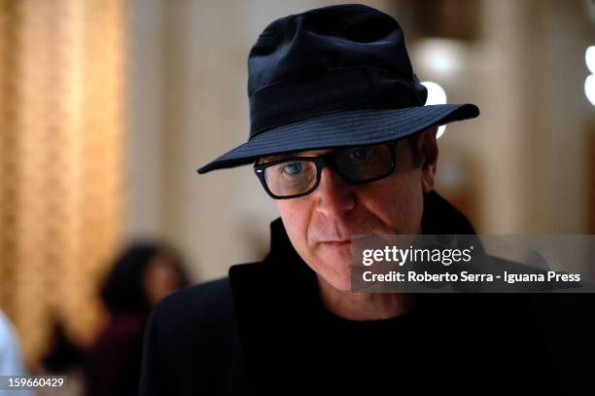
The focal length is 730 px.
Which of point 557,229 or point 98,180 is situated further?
point 98,180

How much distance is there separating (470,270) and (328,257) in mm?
228

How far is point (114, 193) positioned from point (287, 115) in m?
3.61

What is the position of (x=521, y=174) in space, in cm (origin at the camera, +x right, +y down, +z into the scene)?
(105, -11, 341)

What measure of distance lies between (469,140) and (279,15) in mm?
808

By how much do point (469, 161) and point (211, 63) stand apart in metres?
1.07

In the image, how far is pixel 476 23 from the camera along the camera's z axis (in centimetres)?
406

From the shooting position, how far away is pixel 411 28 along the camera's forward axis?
1.92m

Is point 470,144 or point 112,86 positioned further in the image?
point 112,86

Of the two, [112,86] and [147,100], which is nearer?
[147,100]

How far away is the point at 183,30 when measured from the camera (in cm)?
228

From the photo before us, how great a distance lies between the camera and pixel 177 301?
146 cm

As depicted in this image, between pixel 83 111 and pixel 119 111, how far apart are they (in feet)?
4.96

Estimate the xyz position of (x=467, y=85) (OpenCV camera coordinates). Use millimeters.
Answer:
(479, -318, 2061)

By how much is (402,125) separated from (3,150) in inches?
158

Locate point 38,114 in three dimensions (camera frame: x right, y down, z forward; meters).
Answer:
(-1.77, -0.57, 4.99)

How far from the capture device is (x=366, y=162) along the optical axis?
1161 mm

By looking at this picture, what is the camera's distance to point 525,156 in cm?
343

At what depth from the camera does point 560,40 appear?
194 cm

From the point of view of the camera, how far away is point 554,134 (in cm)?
282

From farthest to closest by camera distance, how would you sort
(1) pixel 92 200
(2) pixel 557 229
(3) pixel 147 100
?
(1) pixel 92 200, (3) pixel 147 100, (2) pixel 557 229

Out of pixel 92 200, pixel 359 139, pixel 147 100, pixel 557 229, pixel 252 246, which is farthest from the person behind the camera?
pixel 92 200

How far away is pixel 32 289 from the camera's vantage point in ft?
19.1
